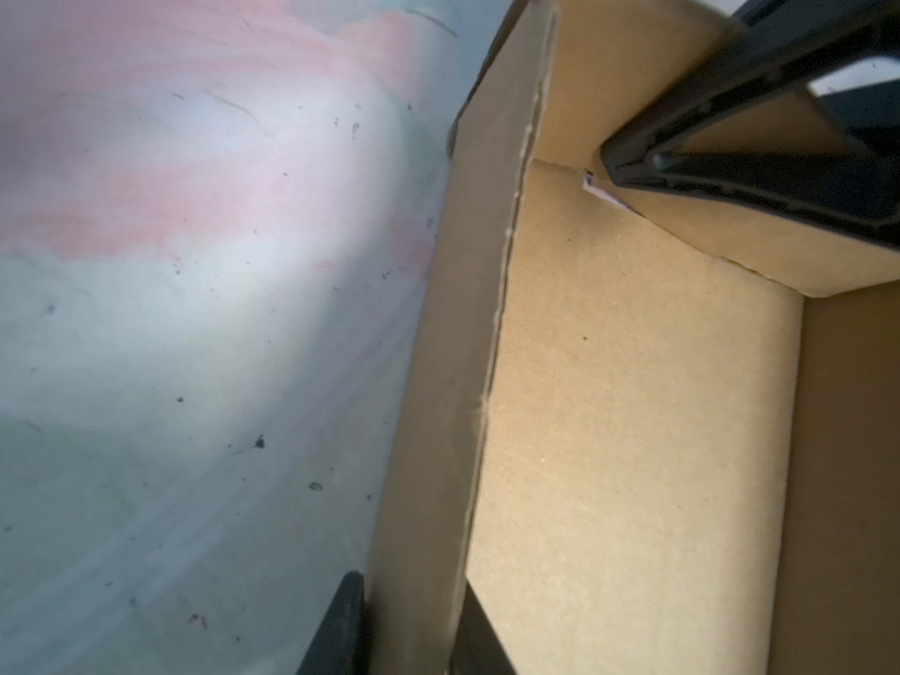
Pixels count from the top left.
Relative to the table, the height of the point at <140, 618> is 0 millimeters.
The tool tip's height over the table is 18 millimeters.
